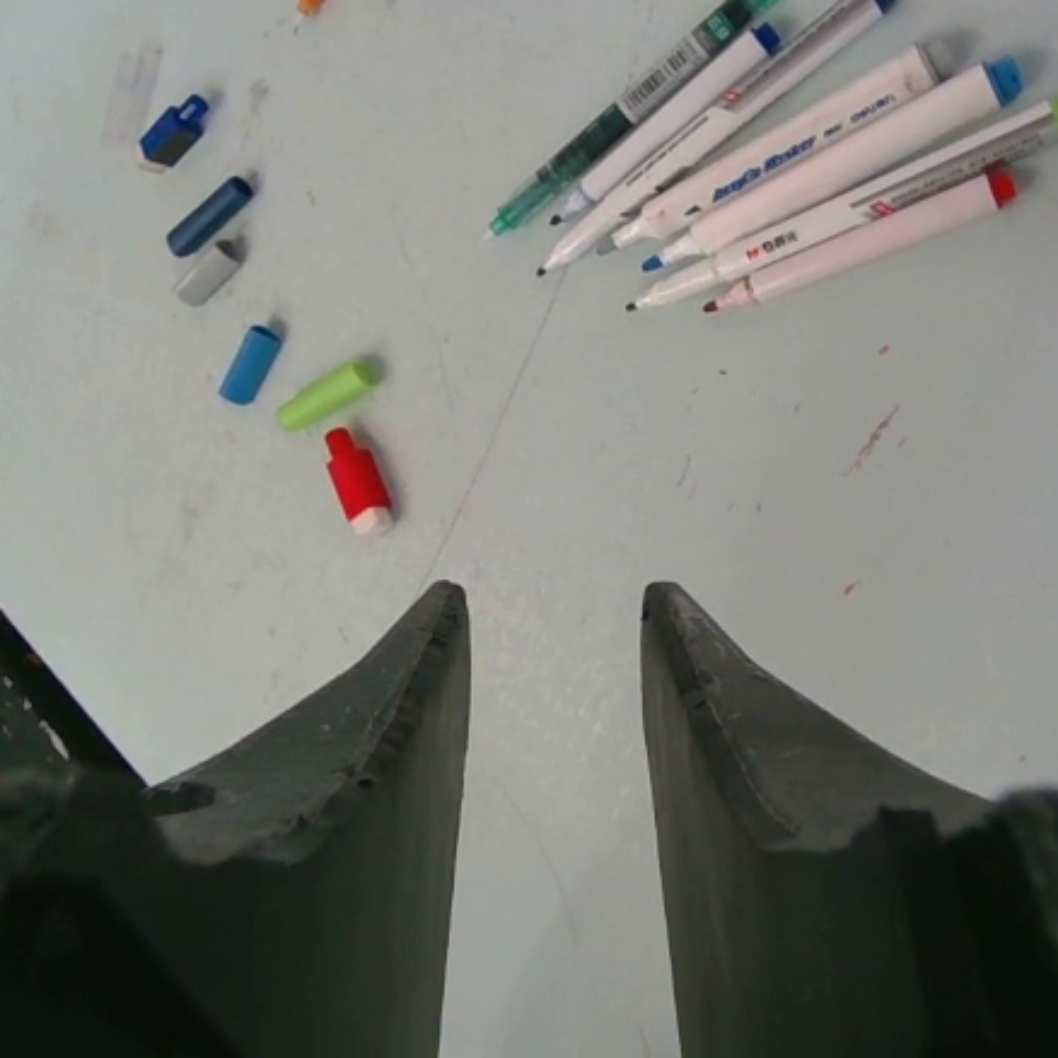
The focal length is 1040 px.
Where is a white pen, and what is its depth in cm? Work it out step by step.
Position in the image: (965, 102)
Endpoints: (646, 267), (1019, 72)
Size in pixels = sqrt((1019 - 646)^2 + (267 - 72)^2) = 421 px
Physical size ≈ 11.1 cm
Distance = focal length * physical size / size in pixels = 1040 * 11.1 / 421 = 27.4 cm
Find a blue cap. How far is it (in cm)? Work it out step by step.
Position in the image: (259, 344)
Endpoints: (232, 402), (268, 329)
Size in pixels = sqrt((268 - 232)^2 + (402 - 329)^2) = 81 px
Physical size ≈ 3.2 cm
Distance = focal length * physical size / size in pixels = 1040 * 3.2 / 81 = 41.1 cm
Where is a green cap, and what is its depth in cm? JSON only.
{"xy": [346, 382], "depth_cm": 36.9}
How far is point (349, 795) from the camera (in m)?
0.078
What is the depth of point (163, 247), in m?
0.439
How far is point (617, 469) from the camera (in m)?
0.322
